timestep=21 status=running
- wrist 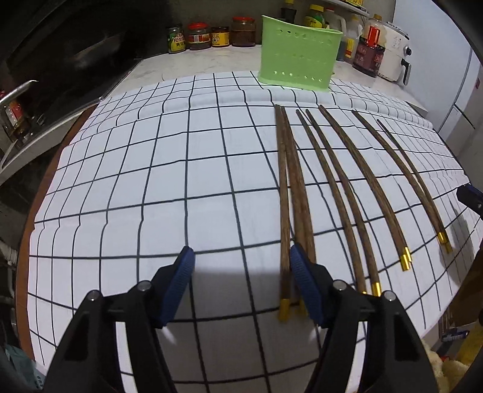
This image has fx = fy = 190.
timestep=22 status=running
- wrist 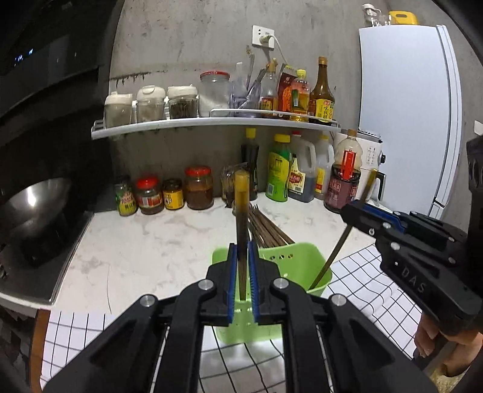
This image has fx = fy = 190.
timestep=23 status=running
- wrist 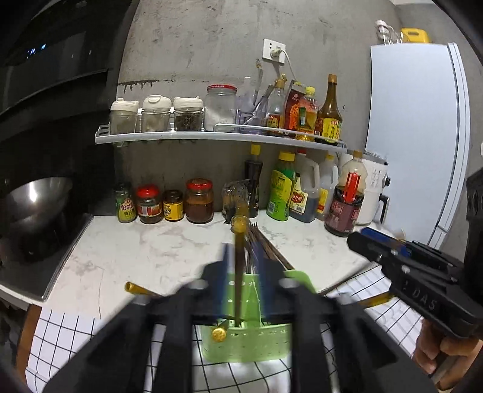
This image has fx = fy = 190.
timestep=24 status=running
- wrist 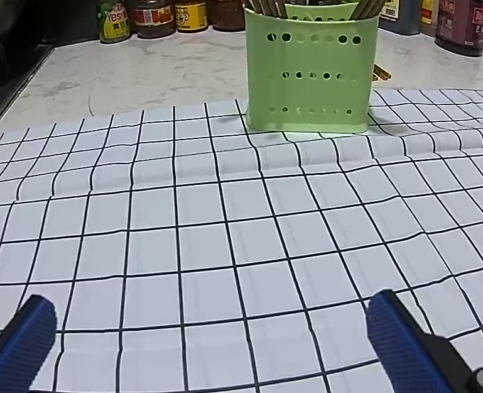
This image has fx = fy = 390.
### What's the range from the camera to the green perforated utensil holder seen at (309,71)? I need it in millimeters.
Approximately 379 millimeters

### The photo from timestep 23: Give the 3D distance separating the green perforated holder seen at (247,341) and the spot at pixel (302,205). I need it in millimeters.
Approximately 540 millimeters

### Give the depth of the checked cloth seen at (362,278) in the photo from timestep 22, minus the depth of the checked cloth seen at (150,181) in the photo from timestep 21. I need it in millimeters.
168 millimeters

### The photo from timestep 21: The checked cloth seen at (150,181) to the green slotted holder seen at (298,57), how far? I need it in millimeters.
Approximately 301 millimeters

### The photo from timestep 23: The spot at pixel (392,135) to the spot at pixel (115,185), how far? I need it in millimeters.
Approximately 1125 millimeters

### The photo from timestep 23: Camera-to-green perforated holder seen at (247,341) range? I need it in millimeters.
Approximately 176 millimeters

